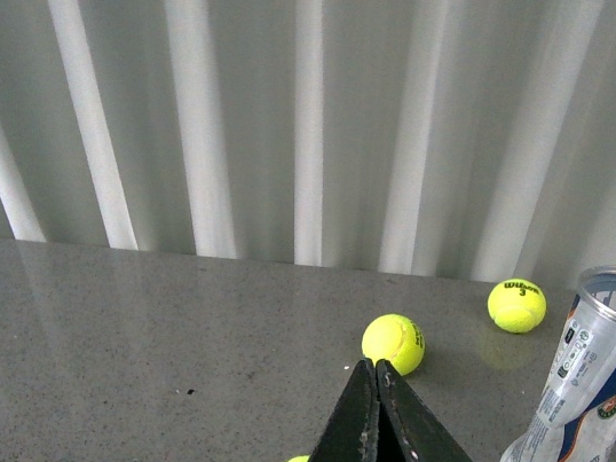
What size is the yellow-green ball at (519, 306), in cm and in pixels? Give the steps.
True span ≈ 6.8 cm
Edge pixels: (488, 306), (545, 306)
Span in the image = 545 − 488 = 57 px
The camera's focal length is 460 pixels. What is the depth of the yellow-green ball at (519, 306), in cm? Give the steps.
Distance = focal length × true span / span in the image = 460 × 6.8 / 57 = 54.9 cm
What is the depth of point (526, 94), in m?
0.56
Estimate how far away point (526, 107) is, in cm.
56.7
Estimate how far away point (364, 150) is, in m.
0.62
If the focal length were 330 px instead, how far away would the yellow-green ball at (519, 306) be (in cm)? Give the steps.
Distance = focal length × true span / span in the image = 330 × 6.8 / 57 = 39.4 cm
